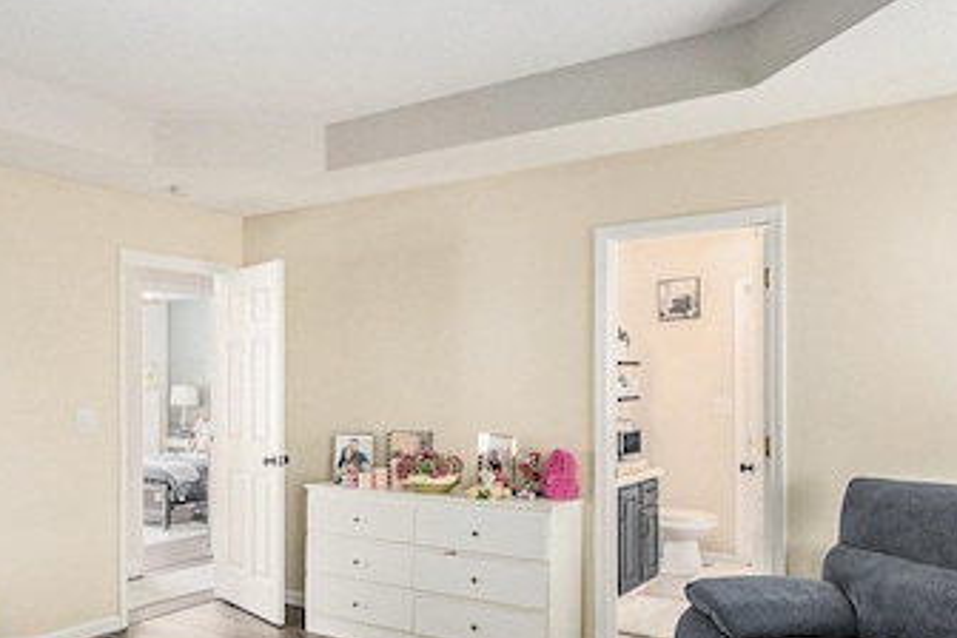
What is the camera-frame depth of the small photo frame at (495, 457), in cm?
455.9
